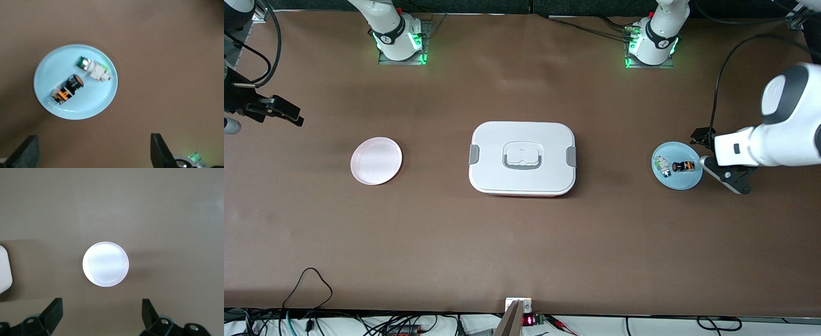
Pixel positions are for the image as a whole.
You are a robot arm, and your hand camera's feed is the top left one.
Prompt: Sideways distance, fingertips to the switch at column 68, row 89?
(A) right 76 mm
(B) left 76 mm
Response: B

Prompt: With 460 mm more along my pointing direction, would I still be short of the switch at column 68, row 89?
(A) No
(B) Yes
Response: A

